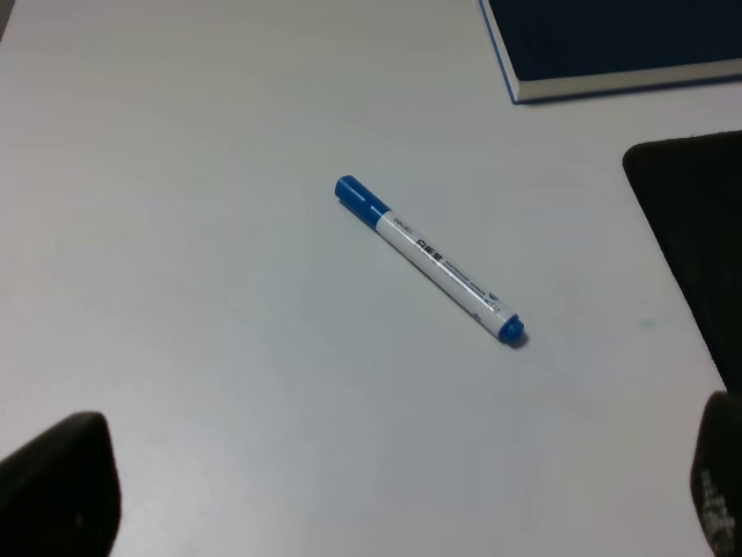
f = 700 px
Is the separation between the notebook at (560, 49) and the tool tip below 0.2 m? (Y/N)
N
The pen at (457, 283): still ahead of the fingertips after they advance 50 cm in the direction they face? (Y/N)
N
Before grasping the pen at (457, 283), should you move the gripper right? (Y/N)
Y
